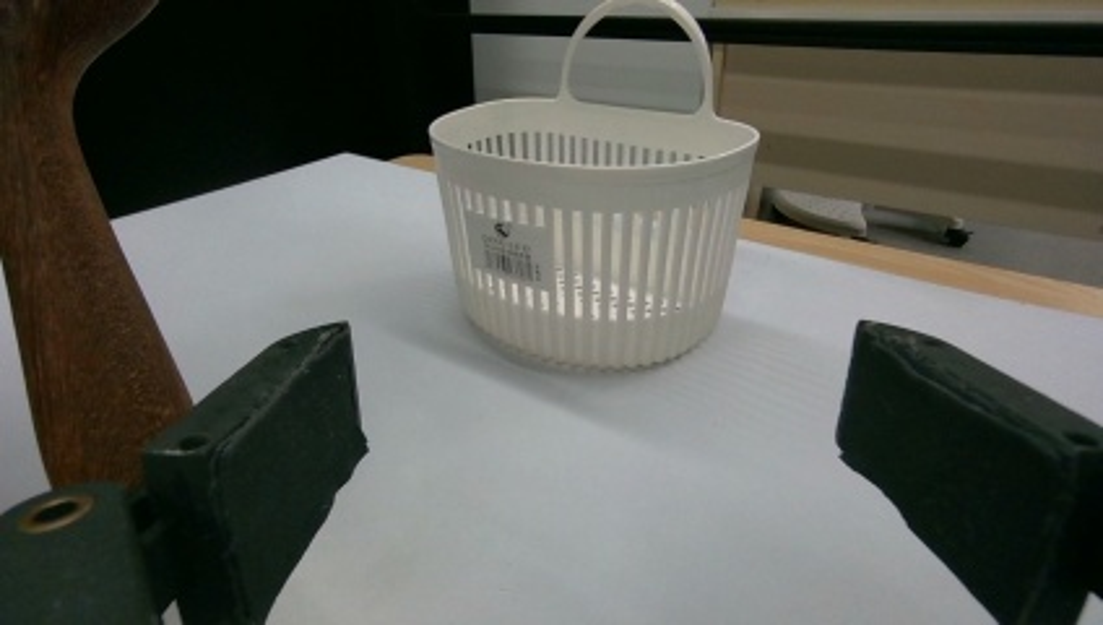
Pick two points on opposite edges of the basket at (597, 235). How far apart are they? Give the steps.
True size ≈ 15.9 cm
Edge pixels: (457, 279), (742, 123)
Apparent size = √((742 - 457)² + (279 - 123)²) = 325 px
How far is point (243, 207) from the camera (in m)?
0.48
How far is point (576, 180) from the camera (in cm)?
22.0
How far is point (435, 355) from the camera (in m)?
0.29
